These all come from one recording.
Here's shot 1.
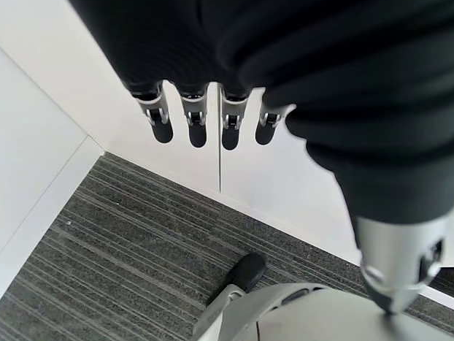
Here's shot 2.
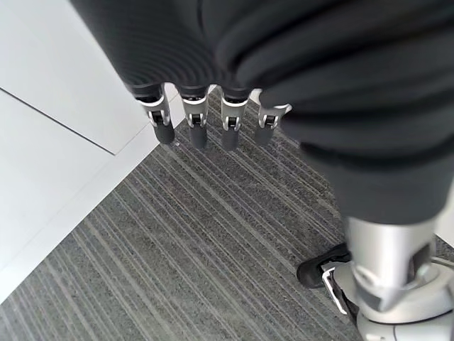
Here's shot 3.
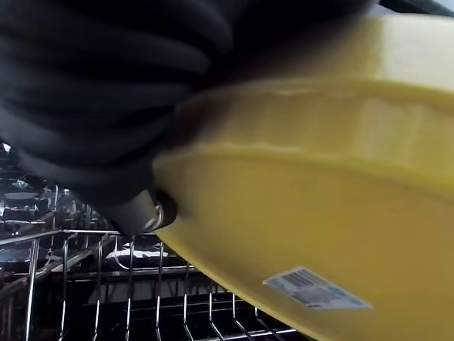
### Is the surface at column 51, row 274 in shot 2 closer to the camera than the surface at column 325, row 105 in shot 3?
No

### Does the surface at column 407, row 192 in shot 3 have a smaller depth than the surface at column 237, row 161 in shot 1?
Yes

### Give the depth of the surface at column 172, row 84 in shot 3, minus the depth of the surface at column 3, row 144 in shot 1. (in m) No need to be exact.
-0.38

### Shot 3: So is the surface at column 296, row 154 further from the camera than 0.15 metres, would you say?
No

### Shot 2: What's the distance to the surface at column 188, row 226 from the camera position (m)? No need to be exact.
0.60

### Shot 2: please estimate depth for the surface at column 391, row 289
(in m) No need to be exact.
0.14

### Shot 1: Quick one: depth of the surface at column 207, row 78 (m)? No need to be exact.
0.08

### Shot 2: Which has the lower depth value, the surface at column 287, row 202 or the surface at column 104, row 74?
surface at column 104, row 74

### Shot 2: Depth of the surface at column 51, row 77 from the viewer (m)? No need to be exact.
0.32

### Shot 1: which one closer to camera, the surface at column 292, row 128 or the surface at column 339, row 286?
surface at column 292, row 128

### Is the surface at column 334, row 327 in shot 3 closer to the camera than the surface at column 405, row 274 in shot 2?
No

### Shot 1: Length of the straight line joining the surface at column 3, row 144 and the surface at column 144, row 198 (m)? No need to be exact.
0.34

